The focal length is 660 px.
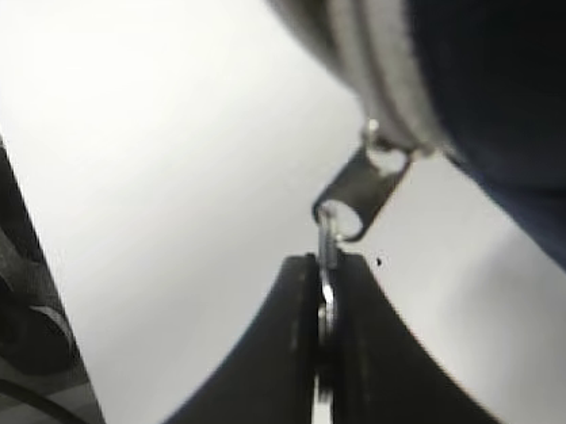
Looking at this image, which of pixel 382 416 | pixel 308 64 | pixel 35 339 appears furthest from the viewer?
pixel 35 339

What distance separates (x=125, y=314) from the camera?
235 mm

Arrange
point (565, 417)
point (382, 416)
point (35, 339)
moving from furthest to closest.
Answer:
point (35, 339) > point (565, 417) > point (382, 416)

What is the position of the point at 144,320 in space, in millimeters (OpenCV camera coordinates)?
(-46, 36, 231)

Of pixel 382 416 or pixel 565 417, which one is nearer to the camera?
pixel 382 416

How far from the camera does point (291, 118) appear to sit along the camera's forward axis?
0.23 meters

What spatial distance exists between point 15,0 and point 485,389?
263 millimetres

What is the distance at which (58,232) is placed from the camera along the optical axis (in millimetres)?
259

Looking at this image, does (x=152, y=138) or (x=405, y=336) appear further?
(x=152, y=138)

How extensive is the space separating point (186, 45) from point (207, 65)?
0.050 ft

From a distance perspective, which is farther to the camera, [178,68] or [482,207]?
[178,68]

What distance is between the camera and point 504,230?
0.601ft

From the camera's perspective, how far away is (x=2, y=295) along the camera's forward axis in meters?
1.12

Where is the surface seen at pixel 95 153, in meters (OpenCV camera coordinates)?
(-0.072, -0.023, 0.262)

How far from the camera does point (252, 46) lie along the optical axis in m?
0.24

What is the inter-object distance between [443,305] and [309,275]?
9.1 centimetres

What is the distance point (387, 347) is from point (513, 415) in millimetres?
103

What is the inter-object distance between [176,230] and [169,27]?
0.277ft

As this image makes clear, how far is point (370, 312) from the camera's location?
95 millimetres

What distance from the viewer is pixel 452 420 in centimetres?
7.1

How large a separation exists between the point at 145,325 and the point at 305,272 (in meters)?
0.13

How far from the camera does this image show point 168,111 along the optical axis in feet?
0.82

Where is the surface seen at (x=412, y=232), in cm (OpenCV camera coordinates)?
(3.8, 0.6, 19.5)
